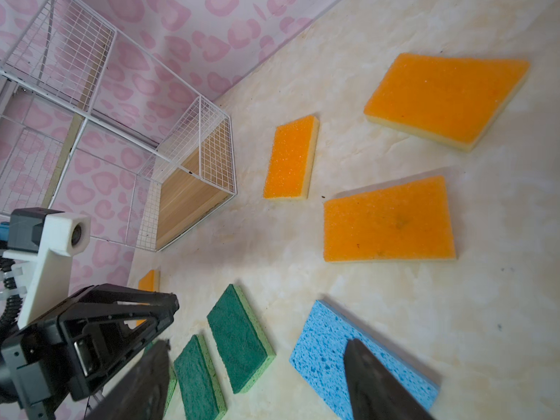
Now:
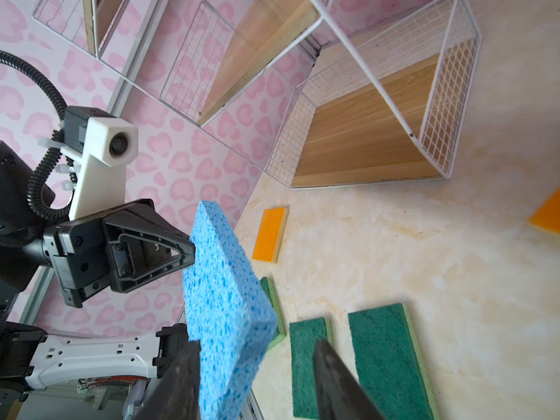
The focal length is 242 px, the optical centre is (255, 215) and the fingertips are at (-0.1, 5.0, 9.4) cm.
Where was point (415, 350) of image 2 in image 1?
[245, 308]
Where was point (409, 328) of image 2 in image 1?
[239, 296]
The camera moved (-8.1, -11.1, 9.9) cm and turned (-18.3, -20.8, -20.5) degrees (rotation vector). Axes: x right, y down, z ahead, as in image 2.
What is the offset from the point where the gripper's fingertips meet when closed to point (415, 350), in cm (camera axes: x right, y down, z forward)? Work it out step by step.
In image 1: (245, 308)
Lens distortion: small
Without the rotation = (245, 308) rotated by (18.3, 20.8, 20.5) degrees = (314, 235)
Parallax in y = 235 - 350 = -115 px
Pixels from centre = 235 - 215 = 20 px
Depth = (focal length × move down - pixels from centre × move ahead) / parallax = (242 × (-11.1) - 20 × 9.9) / (-115) = (-2686.2 - 198) / (-115) = -2884.2 / (-115) = 25.1 cm
Right of the camera ≈ 16.6 cm
Down from the camera ≈ 13.2 cm
Offset = (right, down, depth) - fingertips = (16.6, 13.2, 25.1) - (-0.1, 5.0, 9.4) = (16.7, 8.2, 15.7) cm
Between the fingers? no
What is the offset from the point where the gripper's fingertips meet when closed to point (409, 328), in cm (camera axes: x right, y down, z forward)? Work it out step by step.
In image 1: (239, 296)
Lens distortion: small
Without the rotation = (239, 296) rotated by (18.3, 20.8, 20.5) degrees = (313, 223)
Parallax in y = 223 - 328 = -105 px
Pixels from centre = 223 - 215 = 8 px
Depth = (focal length × move down - pixels from centre × move ahead) / parallax = (242 × (-11.1) - 8 × 9.9) / (-105) = (-2686.2 - 79.2) / (-105) = -2765.4 / (-105) = 26.3 cm
Right of the camera ≈ 16.7 cm
Down from the camera ≈ 11.5 cm
Offset = (right, down, depth) - fingertips = (16.7, 11.5, 26.3) - (-0.1, 5.0, 9.4) = (16.8, 6.5, 16.9) cm
Between the fingers? no
